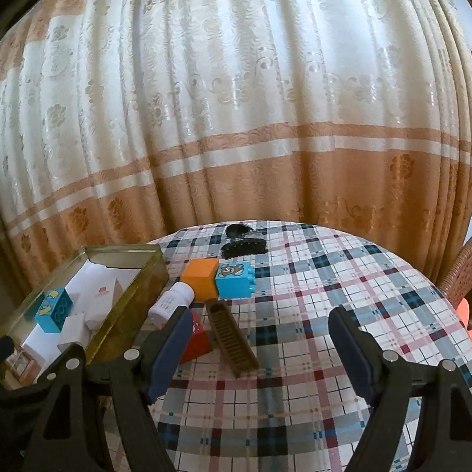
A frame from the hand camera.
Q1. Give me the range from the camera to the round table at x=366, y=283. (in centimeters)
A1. The round table at x=366, y=283 sits about 24.1 centimeters away.

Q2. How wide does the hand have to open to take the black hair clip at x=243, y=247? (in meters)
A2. The black hair clip at x=243, y=247: about 0.062 meters.

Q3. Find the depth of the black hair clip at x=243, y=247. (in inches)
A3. The depth is 13.2 inches.

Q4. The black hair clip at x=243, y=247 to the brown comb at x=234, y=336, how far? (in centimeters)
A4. Somewhere around 16.2 centimeters.

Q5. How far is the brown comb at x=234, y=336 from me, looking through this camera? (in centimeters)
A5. I'd say 19.7 centimeters.

